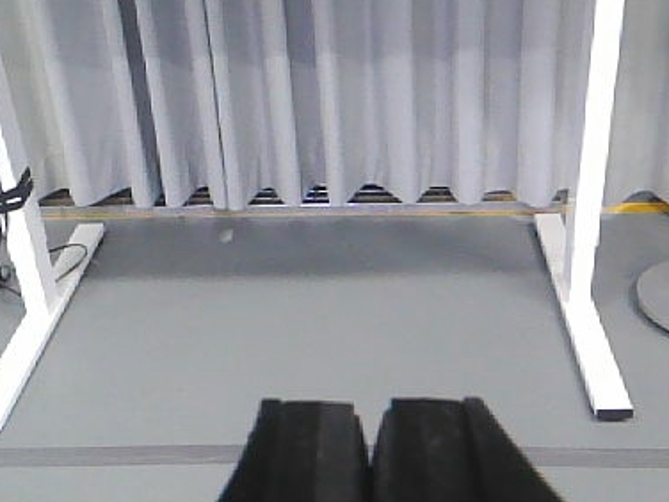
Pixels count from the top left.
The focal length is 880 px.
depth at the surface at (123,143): 205 centimetres
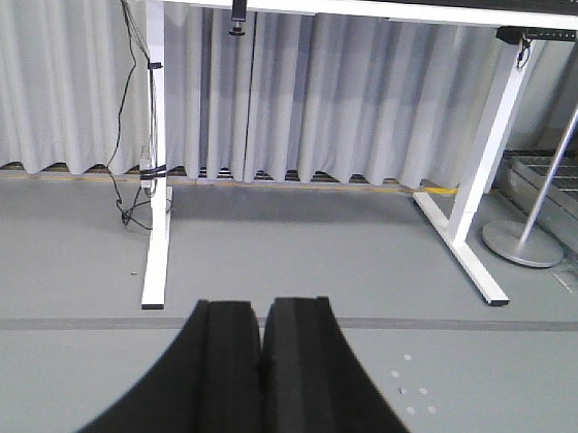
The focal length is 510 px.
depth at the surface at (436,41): 190 centimetres
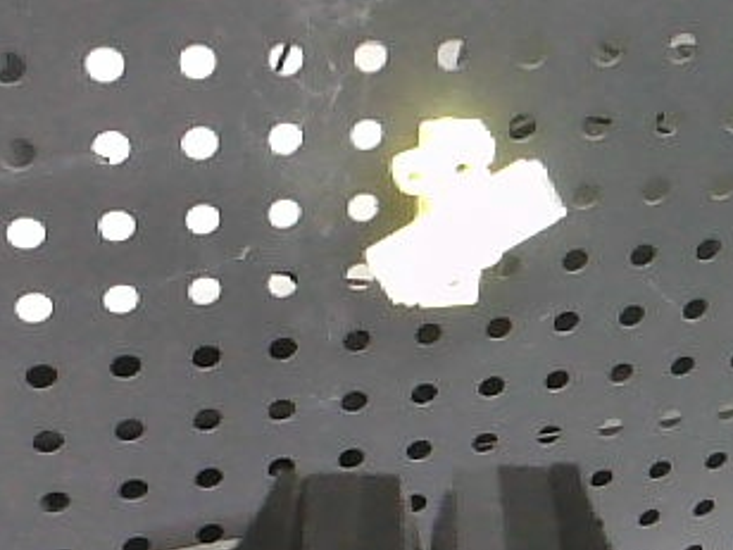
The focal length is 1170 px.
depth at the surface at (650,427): 28 centimetres
